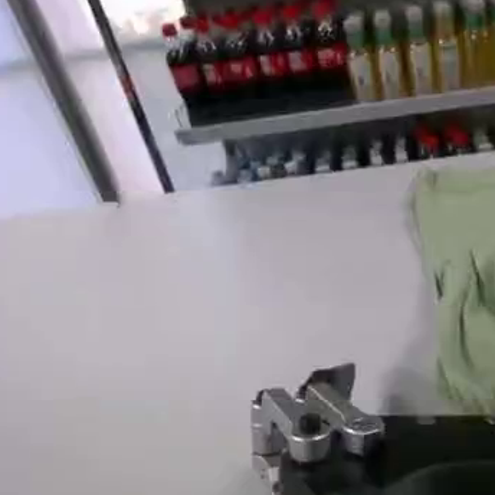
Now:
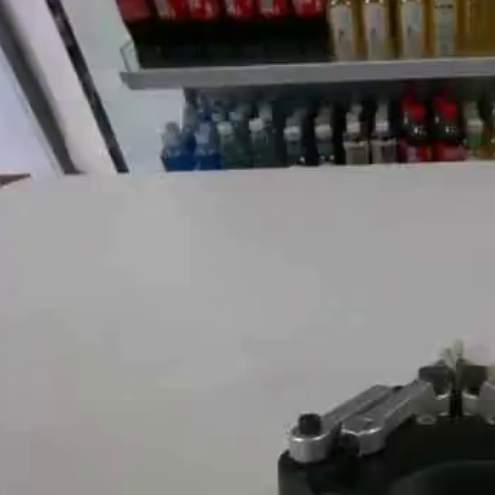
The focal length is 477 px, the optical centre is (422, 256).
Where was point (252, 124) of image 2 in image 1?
[287, 166]
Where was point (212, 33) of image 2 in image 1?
[252, 92]
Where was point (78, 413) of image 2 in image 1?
[221, 314]
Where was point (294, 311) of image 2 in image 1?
[355, 252]
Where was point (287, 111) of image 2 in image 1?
[317, 153]
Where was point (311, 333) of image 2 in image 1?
[369, 261]
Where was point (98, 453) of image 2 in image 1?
[241, 329]
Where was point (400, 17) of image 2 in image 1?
[411, 61]
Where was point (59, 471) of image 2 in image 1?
[219, 339]
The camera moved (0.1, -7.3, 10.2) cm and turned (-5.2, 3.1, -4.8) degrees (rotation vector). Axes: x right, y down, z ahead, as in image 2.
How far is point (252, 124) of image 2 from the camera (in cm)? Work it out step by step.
Same point in image 1: (287, 166)
Lens distortion: small
Without the rotation = (287, 166) rotated by (5.2, -3.1, 4.8) degrees = (265, 106)
Disparity in y = 106 - 124 = -18 px
Pixels from centre = 106 - 256 = -150 px
Depth = (focal length · move down - pixels from centre · move ahead) / disparity = (477 · (-7.3) - (-150) · 10.2) / (-18) = (-3482.1 - (-1530)) / (-18) = -1952.1 / (-18) = 108.4 cm
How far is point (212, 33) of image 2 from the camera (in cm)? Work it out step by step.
Same point in image 1: (252, 92)
Lens distortion: small
Without the rotation = (252, 92) rotated by (5.2, -3.1, 4.8) degrees = (232, 22)
Disparity in x = 232 - 212 = 20 px
Pixels from centre = 232 - 422 = -190 px
Depth = (focal length · move right - pixels from centre · move ahead) / disparity = (477 · 0.1 - (-190) · 10.2) / 20 = (47.7 - (-1938)) / 20 = 1985.7 / 20 = 99.3 cm
